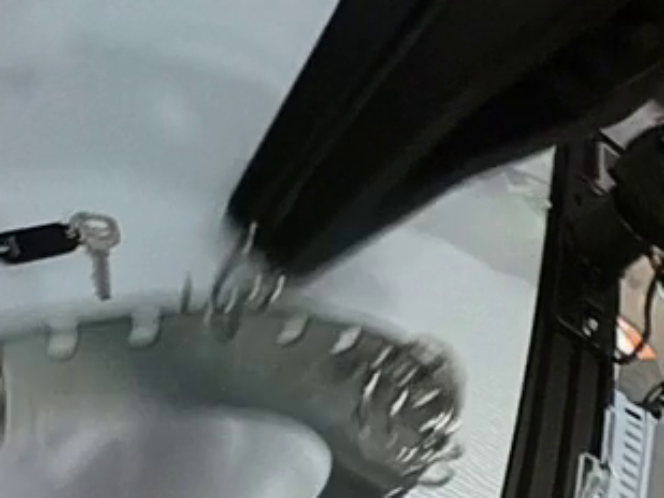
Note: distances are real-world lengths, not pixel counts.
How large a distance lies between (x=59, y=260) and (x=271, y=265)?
0.310m

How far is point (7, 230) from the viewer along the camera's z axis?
361mm

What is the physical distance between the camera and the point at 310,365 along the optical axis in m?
0.118

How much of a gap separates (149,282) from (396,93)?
12.91 inches

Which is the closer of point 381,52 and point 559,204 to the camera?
point 381,52

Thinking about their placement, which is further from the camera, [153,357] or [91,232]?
[91,232]

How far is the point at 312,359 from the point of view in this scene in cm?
11.8

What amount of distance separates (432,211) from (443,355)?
120mm

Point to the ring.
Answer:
(383,387)

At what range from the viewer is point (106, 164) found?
418 mm

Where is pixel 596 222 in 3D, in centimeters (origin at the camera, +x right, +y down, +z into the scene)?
(21.6, -1.8, 57.8)

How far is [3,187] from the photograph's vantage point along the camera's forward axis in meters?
0.373

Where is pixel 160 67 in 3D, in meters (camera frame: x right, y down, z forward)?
(-0.117, -0.124, 0.484)

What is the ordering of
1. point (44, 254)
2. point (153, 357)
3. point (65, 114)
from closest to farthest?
point (153, 357)
point (44, 254)
point (65, 114)

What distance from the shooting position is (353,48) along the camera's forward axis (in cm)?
8.4

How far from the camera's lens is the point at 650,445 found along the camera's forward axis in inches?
20.61

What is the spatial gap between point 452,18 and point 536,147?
0.136ft

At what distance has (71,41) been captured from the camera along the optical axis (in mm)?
456
